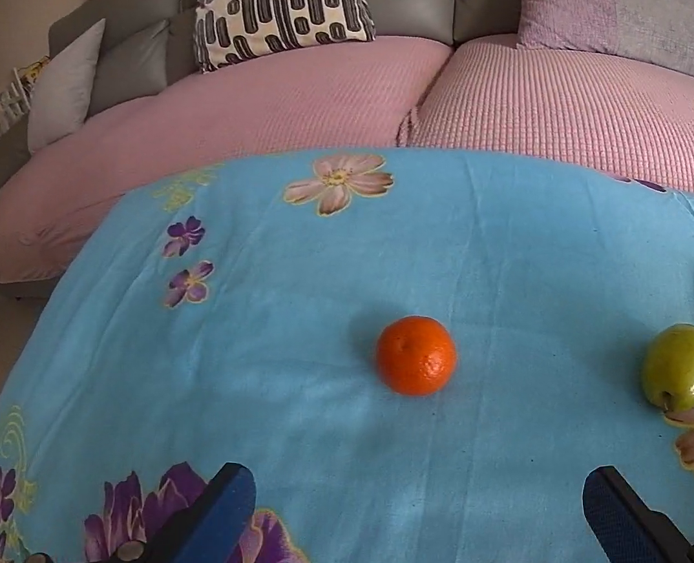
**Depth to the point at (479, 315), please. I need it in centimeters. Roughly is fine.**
around 21 cm

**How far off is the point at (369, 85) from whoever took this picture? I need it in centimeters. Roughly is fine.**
around 50 cm

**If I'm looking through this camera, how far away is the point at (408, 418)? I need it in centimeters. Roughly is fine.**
around 18 cm

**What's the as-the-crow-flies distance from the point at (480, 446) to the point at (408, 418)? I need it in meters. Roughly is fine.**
around 0.04 m

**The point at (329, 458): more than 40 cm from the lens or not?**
nope

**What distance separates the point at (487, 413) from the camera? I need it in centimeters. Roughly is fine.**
around 17 cm

